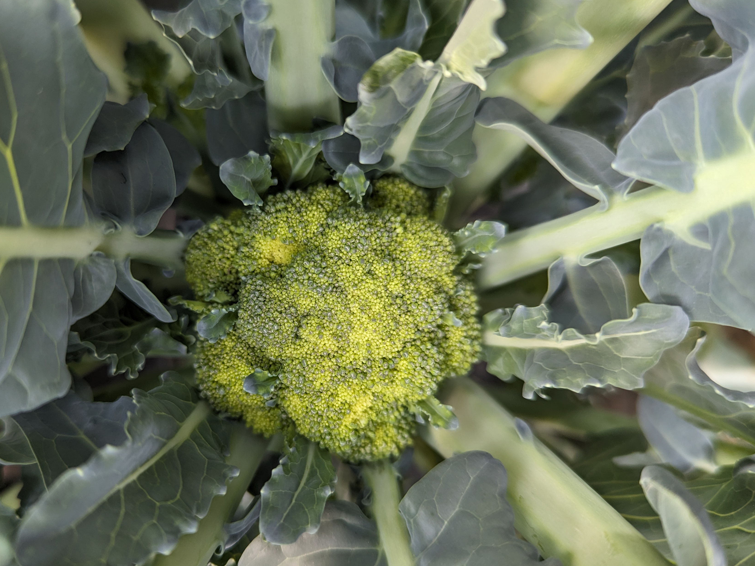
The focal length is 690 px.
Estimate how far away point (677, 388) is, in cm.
33.8
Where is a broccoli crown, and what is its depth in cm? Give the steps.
Position in the image: (334, 313)
Edges: (190, 283), (478, 342)
Size in the image = √((478 − 190)² + (342 − 283)²) = 294 px
Physical size ≈ 13.8 cm
Distance = focal length × physical size / size in the image = 690 × 13.8 / 294 = 32.4 cm
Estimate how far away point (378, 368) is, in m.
0.320
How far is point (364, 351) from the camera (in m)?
0.318
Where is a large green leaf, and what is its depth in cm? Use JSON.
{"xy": [130, 493], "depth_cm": 26.1}
